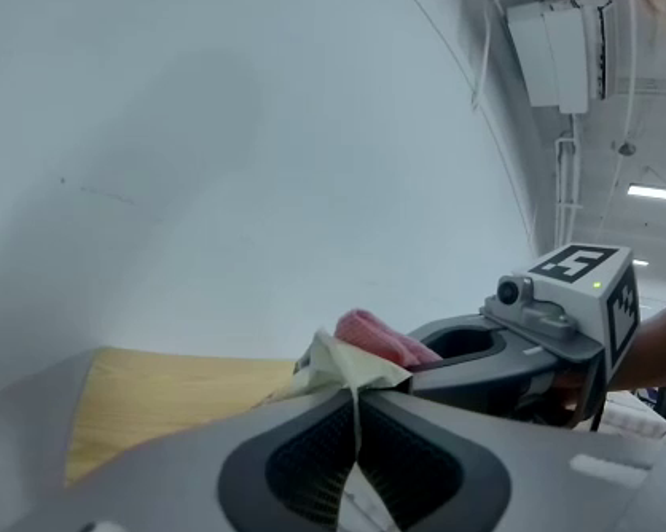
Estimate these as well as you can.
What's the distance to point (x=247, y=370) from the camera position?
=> approx. 45.7 cm
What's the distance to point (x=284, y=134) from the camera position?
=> approx. 48.4 cm
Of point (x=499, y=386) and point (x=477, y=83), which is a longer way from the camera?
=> point (x=477, y=83)
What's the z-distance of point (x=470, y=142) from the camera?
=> approx. 105.0 cm
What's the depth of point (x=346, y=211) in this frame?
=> approx. 61.9 cm
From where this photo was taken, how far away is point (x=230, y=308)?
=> approx. 47.5 cm
